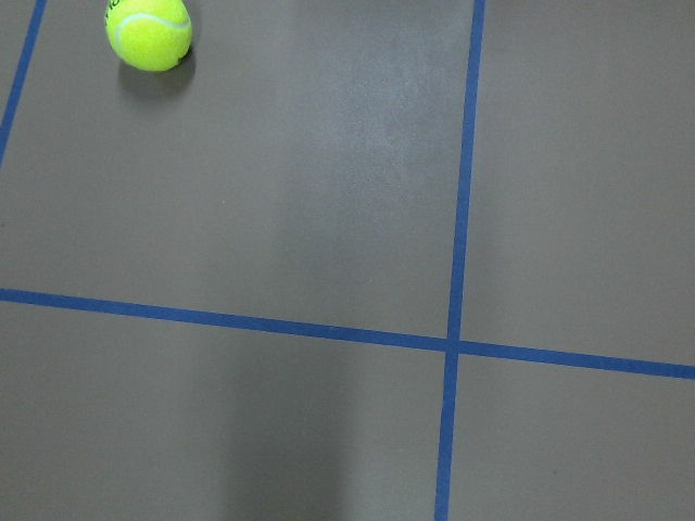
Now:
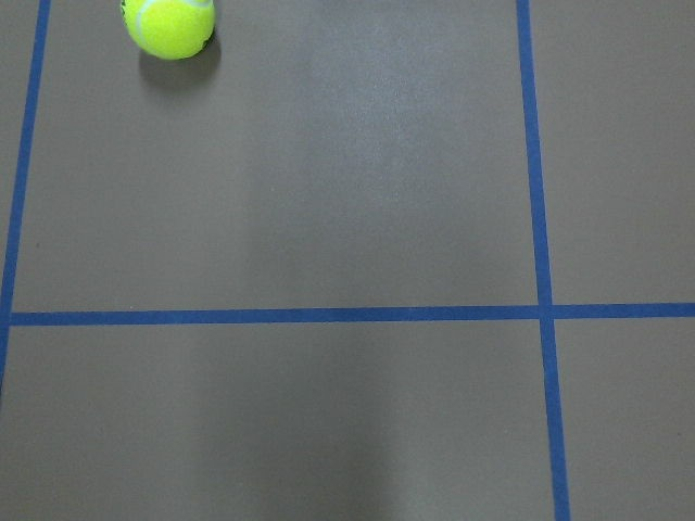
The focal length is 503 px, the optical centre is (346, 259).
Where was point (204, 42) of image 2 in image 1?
[179, 59]
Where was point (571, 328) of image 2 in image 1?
[473, 363]
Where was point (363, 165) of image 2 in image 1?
[308, 191]
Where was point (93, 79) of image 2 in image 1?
[75, 79]
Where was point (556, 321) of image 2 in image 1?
[460, 356]
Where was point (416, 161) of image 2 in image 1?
[357, 193]
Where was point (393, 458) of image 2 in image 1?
[297, 461]
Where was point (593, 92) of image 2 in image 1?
[525, 152]
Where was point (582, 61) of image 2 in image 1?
[520, 122]
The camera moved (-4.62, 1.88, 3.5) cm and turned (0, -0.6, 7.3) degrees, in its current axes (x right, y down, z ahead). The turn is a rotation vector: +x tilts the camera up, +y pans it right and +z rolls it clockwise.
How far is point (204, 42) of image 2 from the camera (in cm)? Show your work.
Same point in image 1: (179, 59)
Lens distortion: small
Corrected for the turn = (179, 59) rotated by (0, 0.6, -7.3) degrees = (161, 82)
Disparity in x = 161 − 204 = -43 px
Pixels from centre = 161 − 346 = -185 px
Depth = (focal length × move right − pixels from centre × move ahead) / disparity = (503 × (-4.62) − (-185) × 3.5) / (-43) = (-2323.86 − (-647.5)) / (-43) = -1676.36 / (-43) = 39.0 cm
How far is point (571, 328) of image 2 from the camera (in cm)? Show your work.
Same point in image 1: (473, 363)
Lens distortion: small
Corrected for the turn = (473, 363) rotated by (0, 0.6, -7.3) degrees = (491, 346)
Disparity in x = 491 − 571 = -80 px
Pixels from centre = 491 − 346 = 145 px
Depth = (focal length × move right − pixels from centre × move ahead) / disparity = (503 × (-4.62) − 145 × 3.5) / (-80) = (-2323.86 − 507.5) / (-80) = -2831.36 / (-80) = 35.4 cm
